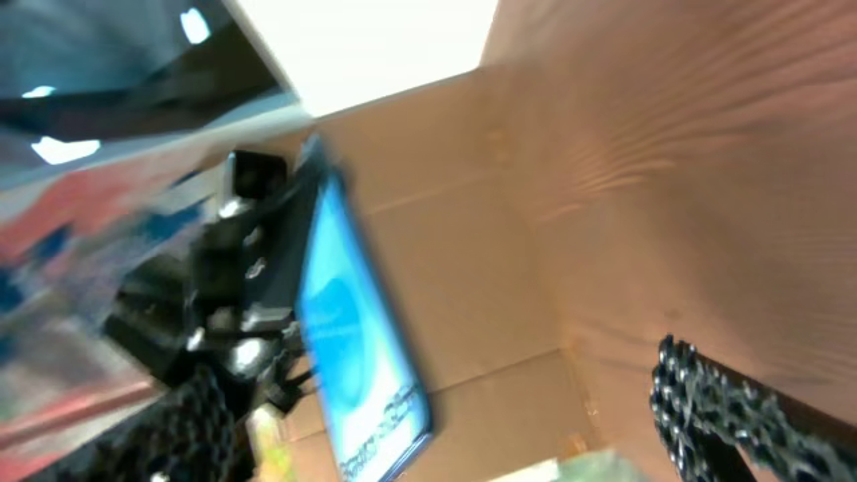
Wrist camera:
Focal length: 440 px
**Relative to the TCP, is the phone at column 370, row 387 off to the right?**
No.

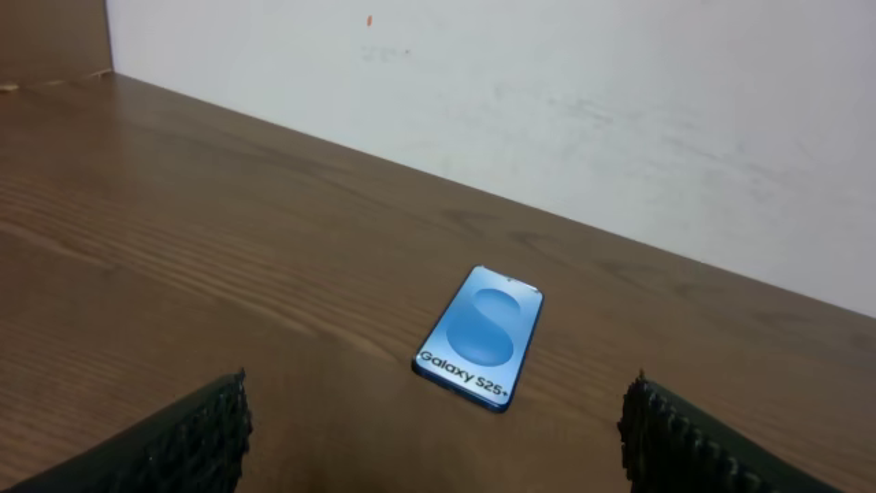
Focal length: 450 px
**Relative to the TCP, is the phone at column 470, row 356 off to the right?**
Yes.

